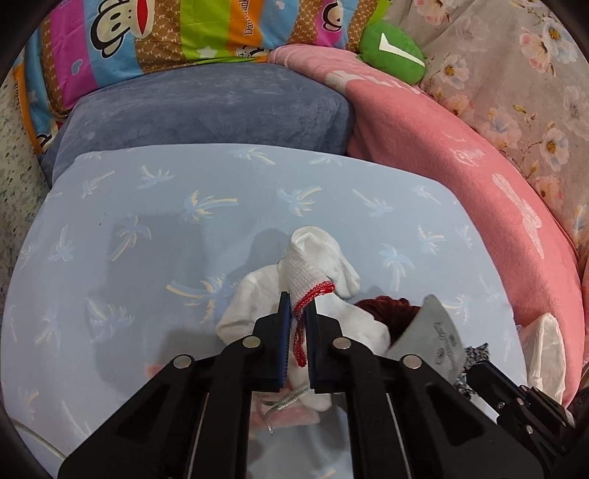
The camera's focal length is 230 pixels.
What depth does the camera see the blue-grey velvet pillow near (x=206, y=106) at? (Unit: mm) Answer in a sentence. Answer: Along the camera's viewing axis, the blue-grey velvet pillow near (x=206, y=106) is 337 mm out.
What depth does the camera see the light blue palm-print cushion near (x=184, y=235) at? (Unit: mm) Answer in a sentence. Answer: Along the camera's viewing axis, the light blue palm-print cushion near (x=184, y=235) is 176 mm out.
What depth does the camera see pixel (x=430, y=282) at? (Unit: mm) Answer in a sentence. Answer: Along the camera's viewing axis, pixel (x=430, y=282) is 207 mm out.
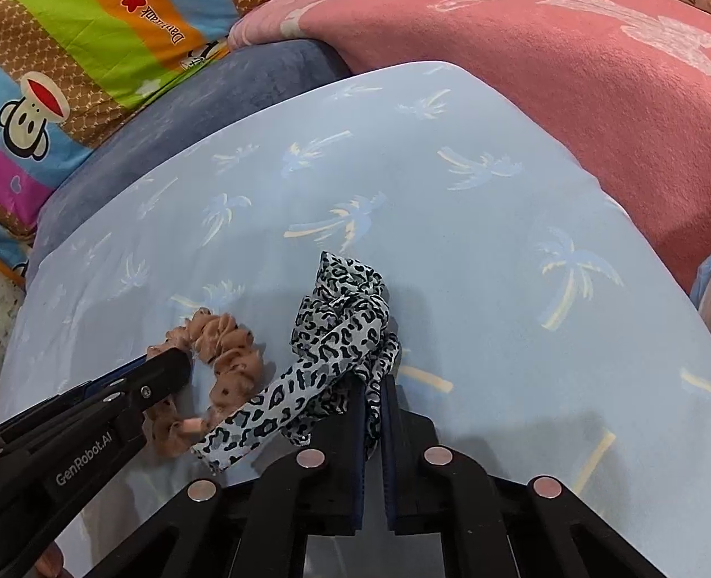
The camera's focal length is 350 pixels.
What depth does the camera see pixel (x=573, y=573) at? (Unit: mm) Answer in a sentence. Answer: Along the camera's viewing axis, pixel (x=573, y=573) is 37 mm out.
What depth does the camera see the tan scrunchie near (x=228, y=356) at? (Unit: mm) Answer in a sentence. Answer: Along the camera's viewing axis, the tan scrunchie near (x=228, y=356) is 140 mm out.
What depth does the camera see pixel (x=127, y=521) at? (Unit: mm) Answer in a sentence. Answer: Along the camera's viewing axis, pixel (x=127, y=521) is 120 mm out.
